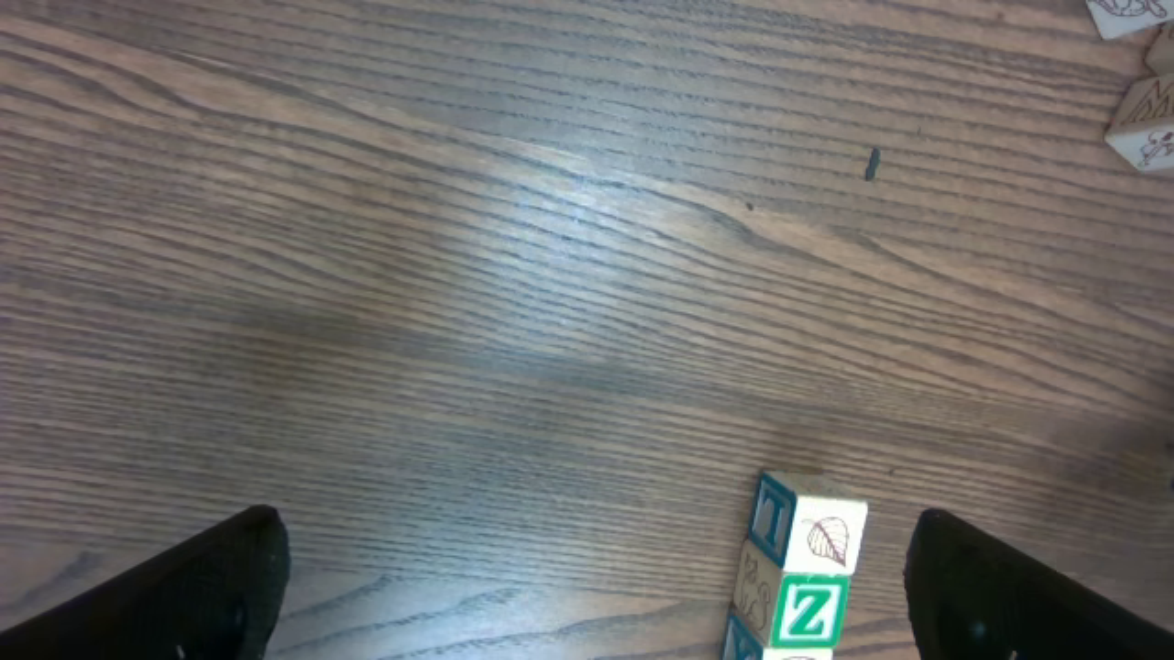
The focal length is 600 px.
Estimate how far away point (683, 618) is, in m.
0.248
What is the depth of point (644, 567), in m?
0.241
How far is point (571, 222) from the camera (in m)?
0.217
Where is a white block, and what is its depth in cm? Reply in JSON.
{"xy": [1140, 136], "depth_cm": 25.3}
